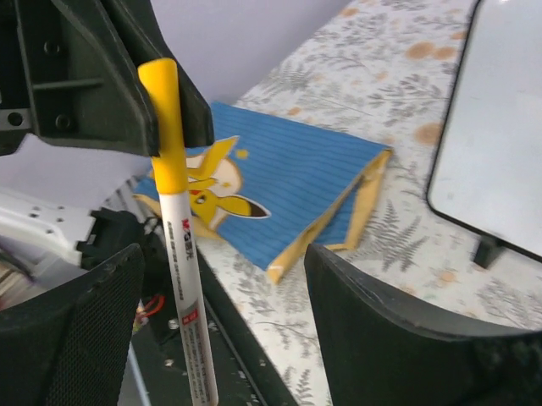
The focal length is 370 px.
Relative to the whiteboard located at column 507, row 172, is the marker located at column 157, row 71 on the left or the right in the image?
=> left
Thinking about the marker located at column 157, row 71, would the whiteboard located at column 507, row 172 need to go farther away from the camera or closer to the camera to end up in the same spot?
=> closer
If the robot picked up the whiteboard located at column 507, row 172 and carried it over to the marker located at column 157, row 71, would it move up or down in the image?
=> up
